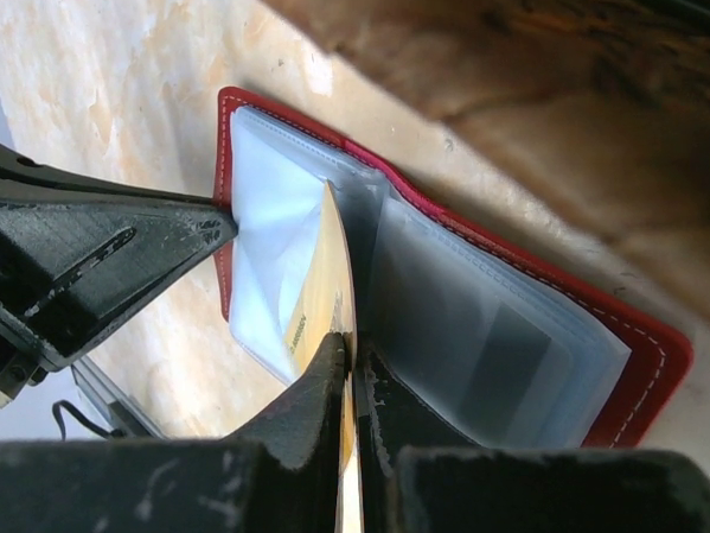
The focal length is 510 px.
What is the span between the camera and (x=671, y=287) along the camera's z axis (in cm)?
9.1

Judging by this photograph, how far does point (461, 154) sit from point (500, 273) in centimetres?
2.9

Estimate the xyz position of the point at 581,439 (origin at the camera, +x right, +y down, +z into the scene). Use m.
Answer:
(0.049, 0.038, 0.109)

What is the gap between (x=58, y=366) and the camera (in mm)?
191

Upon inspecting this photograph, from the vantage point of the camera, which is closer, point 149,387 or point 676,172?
point 676,172

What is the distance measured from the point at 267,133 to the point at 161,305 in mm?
198

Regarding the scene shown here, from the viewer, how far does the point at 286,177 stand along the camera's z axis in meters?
0.160

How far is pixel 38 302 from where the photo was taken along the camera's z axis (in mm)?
182

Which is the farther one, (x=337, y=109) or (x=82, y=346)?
(x=82, y=346)

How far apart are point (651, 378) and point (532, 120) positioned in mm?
56

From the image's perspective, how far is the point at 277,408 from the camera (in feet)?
0.293

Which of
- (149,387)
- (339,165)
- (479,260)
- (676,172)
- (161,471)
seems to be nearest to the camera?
(161,471)

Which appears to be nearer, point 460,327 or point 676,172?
point 676,172

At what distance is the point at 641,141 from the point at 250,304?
14.4 cm

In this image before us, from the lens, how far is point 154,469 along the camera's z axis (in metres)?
0.033

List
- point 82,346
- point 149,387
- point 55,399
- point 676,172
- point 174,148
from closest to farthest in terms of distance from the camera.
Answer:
point 676,172 → point 82,346 → point 174,148 → point 149,387 → point 55,399

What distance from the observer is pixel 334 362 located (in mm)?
114

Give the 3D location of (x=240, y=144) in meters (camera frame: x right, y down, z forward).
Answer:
(-0.038, -0.041, 0.172)

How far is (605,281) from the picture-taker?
0.101m

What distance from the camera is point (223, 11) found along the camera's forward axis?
17.8 centimetres

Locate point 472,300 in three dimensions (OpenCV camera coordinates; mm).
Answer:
(27, 8, 119)

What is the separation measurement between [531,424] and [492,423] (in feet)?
0.038

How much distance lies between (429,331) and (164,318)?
241 millimetres
